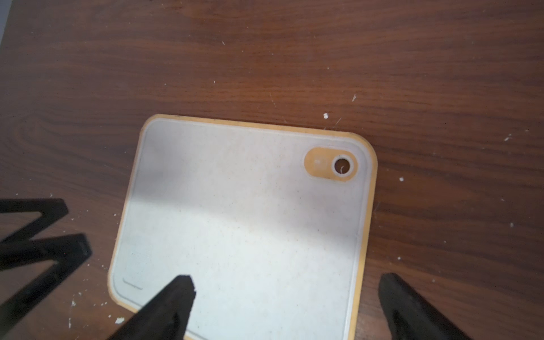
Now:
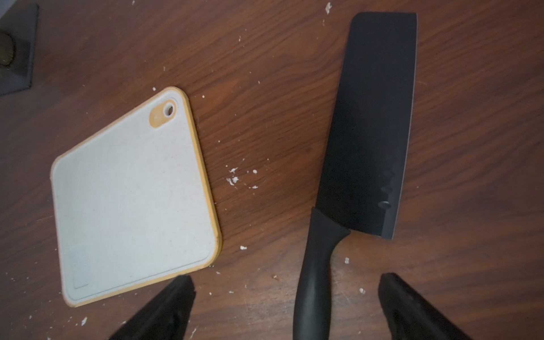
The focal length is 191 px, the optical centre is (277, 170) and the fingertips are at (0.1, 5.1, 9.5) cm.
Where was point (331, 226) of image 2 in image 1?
out of view
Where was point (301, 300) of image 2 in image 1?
out of view
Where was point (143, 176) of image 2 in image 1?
[264, 223]
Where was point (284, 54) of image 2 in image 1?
out of view
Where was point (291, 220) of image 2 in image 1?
out of view
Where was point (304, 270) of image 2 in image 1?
out of view
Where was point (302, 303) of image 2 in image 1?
out of view
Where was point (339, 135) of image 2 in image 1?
out of view
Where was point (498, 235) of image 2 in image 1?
out of view
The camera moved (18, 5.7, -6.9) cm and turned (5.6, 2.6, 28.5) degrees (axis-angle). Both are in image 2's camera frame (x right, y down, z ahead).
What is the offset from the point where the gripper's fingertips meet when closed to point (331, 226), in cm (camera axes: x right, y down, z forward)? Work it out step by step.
In image 1: out of view, so can't triangulate
Estimated depth ≈ 16.4 cm
Right of the camera ≈ 4.6 cm
Down from the camera ≈ 4.5 cm
From the fingertips = (right, down, depth) − fingertips = (4.6, 4.5, 16.4) − (0.1, 5.1, 9.5) = (4.5, -0.6, 6.9) cm
Between the fingers? no
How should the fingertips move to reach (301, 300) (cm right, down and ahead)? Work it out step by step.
In image 1: out of view, so can't triangulate
Estimated depth ≈ 16.1 cm
Right of the camera ≈ 2.0 cm
Down from the camera ≈ 10.2 cm
From the fingertips = (right, down, depth) − fingertips = (2.0, 10.2, 16.1) − (0.1, 5.1, 9.5) = (1.9, 5.1, 6.6) cm
Between the fingers? no
